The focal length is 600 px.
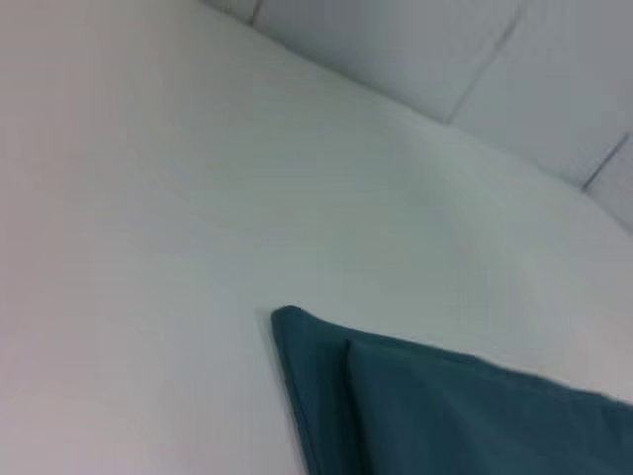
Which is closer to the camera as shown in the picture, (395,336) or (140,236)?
(140,236)

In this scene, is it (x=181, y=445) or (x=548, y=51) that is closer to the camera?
(x=181, y=445)

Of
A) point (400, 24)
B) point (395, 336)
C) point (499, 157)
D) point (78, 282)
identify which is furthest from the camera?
point (499, 157)

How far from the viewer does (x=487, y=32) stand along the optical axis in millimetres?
1015

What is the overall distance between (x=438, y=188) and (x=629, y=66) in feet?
1.974

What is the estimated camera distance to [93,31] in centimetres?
61.1

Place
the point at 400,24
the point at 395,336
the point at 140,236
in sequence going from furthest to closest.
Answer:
1. the point at 400,24
2. the point at 395,336
3. the point at 140,236

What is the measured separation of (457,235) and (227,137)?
0.282 m

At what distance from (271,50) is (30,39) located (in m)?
0.426

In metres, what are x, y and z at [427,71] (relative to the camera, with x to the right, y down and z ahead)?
(0.201, -0.290, 1.034)

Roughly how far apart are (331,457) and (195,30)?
62.9 cm

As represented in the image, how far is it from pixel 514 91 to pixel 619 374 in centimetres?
64.3

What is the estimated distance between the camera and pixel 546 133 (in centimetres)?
116.9

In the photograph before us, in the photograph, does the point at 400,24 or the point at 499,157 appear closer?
the point at 400,24

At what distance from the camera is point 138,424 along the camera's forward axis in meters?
0.274

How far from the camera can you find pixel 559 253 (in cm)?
82.2

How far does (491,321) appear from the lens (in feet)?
1.797

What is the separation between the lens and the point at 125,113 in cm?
50.5

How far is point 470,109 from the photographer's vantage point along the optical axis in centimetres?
109.7

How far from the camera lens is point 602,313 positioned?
0.721 meters

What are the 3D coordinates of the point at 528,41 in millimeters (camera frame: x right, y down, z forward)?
(375, -344, 1043)

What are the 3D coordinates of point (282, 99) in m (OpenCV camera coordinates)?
(-0.034, -0.175, 0.744)

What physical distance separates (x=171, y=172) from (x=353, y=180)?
0.240m
